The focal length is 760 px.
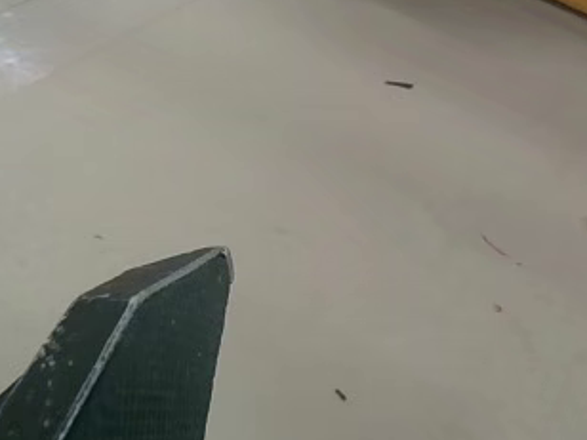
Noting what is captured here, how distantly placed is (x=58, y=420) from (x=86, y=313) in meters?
0.014

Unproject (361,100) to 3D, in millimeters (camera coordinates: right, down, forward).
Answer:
(23, -41, 255)

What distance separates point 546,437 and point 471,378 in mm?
22

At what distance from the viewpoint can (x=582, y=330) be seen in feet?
0.608

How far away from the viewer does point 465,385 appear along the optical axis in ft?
0.561

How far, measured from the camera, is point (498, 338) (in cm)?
18.2

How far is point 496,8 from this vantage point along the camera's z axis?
320mm

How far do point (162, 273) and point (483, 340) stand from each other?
0.114 metres

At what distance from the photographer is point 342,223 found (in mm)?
207

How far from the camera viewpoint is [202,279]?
0.096 metres

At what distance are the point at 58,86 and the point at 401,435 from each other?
156mm

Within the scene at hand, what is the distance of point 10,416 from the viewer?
0.067 metres

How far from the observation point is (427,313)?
0.186 metres

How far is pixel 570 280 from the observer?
0.198m

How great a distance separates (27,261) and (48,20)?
0.384 feet

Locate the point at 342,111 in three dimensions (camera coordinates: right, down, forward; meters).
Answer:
(0.016, -0.035, 0.248)

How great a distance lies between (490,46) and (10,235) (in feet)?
0.633

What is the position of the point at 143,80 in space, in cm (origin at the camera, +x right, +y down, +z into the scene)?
(-4.7, -4.5, 25.3)
